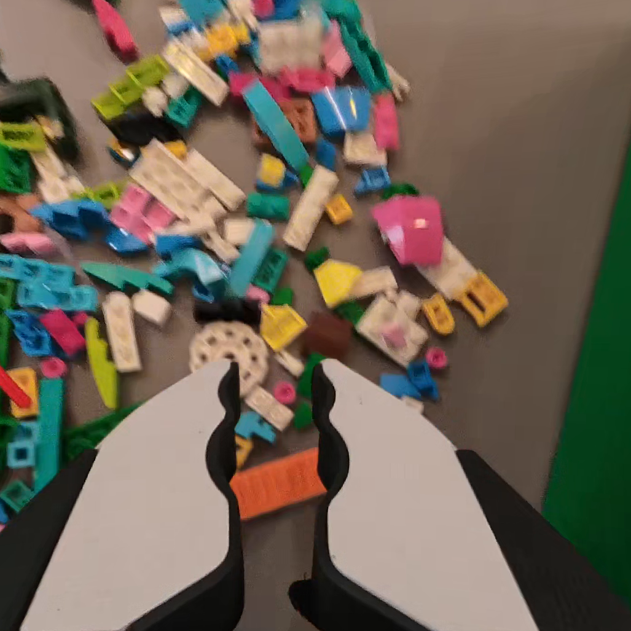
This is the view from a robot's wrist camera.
### Depth reading at the point at (x=541, y=338)?
Options: 2 inches | 8 inches | 4 inches
8 inches

### Where along the depth axis is the point at (x=291, y=338), counting from the camera?
Options: 7 inches | 68 inches | 15 inches | 32 inches
7 inches

### Is the point at (x=478, y=596) at a shallower depth than the point at (x=571, y=279)?
Options: Yes | No
Yes

### From the viewpoint of this shot, is the point at (x=383, y=309) under 3.5 inches away?
Options: Yes | No
No

### What margin of depth does the point at (x=456, y=340) have over the point at (x=458, y=556)?
Options: 3 inches | 2 inches | 5 inches
5 inches

### Next, the distance between the point at (x=456, y=340) and the point at (x=478, y=596).
Options: 39 inches | 6 inches | 21 inches | 11 inches
6 inches

